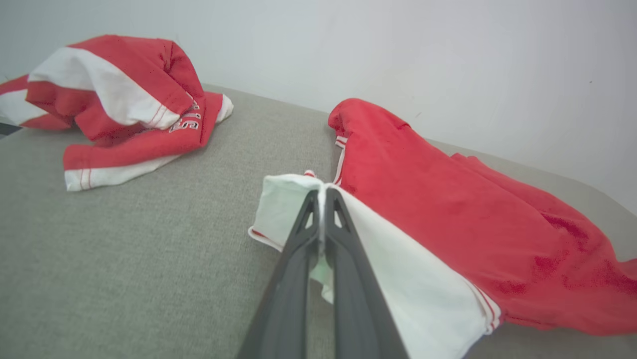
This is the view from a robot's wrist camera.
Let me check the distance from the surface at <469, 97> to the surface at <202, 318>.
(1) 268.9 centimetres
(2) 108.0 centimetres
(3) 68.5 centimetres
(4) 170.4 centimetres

(3)

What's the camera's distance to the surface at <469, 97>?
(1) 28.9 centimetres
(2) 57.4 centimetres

(2)

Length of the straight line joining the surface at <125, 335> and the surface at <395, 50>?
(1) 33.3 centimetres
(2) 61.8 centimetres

(2)

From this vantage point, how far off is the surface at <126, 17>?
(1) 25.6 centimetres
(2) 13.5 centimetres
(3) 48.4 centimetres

(3)

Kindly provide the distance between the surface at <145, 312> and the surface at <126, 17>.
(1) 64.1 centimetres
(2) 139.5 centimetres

(1)

